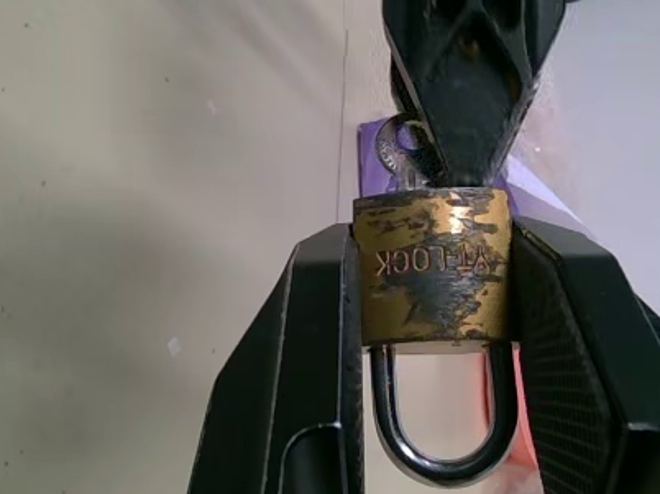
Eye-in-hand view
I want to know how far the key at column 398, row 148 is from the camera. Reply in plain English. The z-distance from the camera to the key at column 398, row 148 is 107 millimeters.
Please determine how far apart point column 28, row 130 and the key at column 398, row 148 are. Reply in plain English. From point column 28, row 130 to the key at column 398, row 148 it is 117 millimeters.
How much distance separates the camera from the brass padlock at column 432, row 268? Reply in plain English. The brass padlock at column 432, row 268 is at a depth of 91 millimeters.
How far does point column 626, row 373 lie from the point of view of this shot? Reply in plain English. The range from the camera to point column 626, row 373 is 63 millimeters.
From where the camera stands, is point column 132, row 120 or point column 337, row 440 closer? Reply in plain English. Of point column 132, row 120 and point column 337, row 440, the one in front from the camera's view is point column 337, row 440.
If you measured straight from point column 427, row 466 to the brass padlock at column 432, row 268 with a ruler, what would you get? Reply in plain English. A string stretched from point column 427, row 466 to the brass padlock at column 432, row 268 would measure 28 millimeters.
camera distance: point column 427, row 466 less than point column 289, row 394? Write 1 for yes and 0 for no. 0
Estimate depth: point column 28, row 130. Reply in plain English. Along the camera's viewing axis, point column 28, row 130 is 175 millimeters out.
